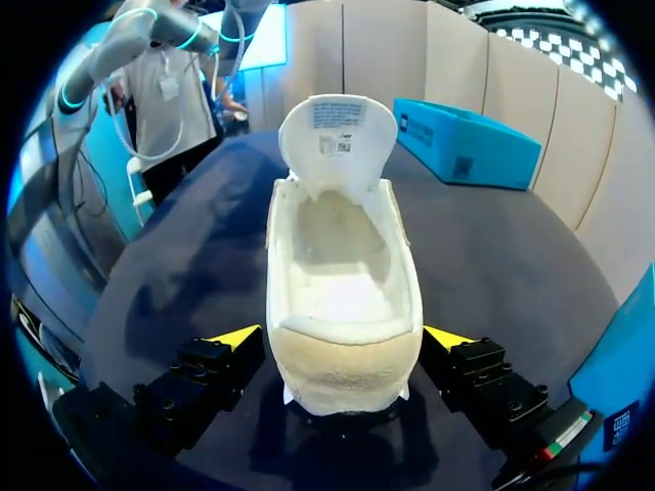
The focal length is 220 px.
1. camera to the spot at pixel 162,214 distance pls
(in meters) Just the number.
0.338
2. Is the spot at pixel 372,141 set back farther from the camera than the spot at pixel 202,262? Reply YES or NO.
NO
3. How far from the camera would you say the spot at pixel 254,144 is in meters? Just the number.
0.617
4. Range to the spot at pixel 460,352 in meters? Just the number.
0.070
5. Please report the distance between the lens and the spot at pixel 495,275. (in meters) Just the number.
0.217
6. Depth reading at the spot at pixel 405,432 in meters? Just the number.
0.114
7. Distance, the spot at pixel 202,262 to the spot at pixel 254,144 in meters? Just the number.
0.542
